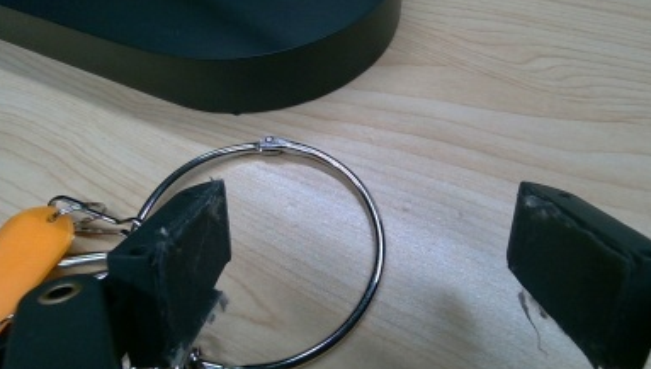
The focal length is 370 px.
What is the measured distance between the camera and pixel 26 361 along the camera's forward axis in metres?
0.047

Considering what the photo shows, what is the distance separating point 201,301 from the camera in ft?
0.261

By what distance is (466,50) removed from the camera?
0.179 meters

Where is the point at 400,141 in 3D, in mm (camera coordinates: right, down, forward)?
(31, -18, 154)

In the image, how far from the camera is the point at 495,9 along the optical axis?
0.194 m

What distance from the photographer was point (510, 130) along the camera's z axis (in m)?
0.154

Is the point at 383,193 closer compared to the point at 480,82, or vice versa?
the point at 383,193

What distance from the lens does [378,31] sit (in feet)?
0.530

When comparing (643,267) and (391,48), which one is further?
(391,48)

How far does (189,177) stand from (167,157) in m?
0.015

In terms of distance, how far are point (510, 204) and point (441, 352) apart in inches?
2.40

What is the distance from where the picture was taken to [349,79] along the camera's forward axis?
170mm

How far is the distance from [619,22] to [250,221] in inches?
8.18

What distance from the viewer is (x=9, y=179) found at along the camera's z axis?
6.16 inches

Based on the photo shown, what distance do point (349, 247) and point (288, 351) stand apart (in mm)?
40

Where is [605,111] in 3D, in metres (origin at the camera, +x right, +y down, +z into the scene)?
(0.122, -0.032, 0.156)

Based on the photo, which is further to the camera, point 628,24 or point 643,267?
point 628,24

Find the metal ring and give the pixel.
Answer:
[271,257]
